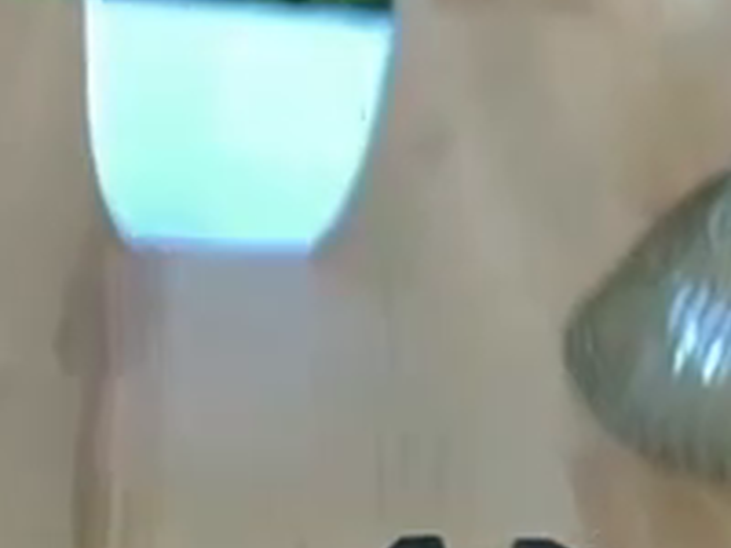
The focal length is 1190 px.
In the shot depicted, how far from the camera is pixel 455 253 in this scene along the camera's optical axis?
28.6 cm

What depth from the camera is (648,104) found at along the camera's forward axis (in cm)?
35.4

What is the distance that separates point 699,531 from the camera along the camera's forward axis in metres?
0.236

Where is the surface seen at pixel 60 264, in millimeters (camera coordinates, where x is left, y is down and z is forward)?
(66, -2, 259)

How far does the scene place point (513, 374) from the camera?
0.852 feet

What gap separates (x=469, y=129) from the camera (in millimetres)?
326

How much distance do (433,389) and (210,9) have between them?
0.090 metres

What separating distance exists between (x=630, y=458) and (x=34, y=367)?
4.88 inches

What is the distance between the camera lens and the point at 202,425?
0.765 feet

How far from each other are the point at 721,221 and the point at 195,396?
11.5cm

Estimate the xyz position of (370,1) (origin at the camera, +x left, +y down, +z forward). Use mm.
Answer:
(-1, -55, 249)

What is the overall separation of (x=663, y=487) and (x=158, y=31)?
140 millimetres

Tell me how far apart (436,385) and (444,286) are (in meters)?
0.031

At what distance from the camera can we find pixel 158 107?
258mm

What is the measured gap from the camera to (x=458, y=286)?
27.7 cm

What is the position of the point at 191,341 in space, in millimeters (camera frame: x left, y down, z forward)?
(36, 14, 249)

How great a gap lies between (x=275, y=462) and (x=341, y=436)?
0.050 feet

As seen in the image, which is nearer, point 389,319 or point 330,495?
point 330,495

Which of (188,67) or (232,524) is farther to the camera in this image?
(188,67)

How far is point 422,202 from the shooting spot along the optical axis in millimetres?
298
